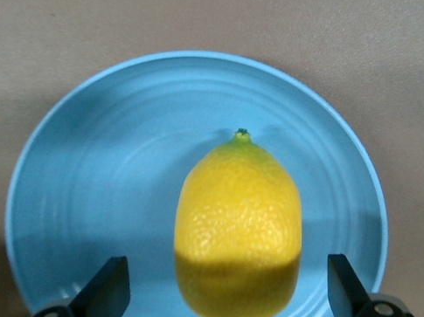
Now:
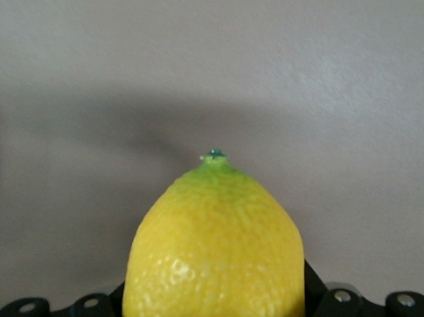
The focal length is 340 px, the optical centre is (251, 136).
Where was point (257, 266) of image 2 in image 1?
moved
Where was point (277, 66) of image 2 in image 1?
out of view
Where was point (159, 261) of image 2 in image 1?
moved
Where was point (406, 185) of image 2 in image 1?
out of view
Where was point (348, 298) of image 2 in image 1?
on the gripper
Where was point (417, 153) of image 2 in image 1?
out of view
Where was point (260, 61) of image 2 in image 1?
out of view
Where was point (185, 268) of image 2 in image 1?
moved
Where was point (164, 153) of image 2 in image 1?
out of view
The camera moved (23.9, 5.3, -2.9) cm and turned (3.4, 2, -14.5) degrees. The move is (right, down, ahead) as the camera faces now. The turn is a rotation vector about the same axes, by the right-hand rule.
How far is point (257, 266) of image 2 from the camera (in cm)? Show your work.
Match in image 1: it moved, so can't triangulate
Depth by eye: about 9.8 cm
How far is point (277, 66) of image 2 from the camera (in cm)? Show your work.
Match in image 1: out of view, so can't triangulate
Depth by eye: about 21.7 cm
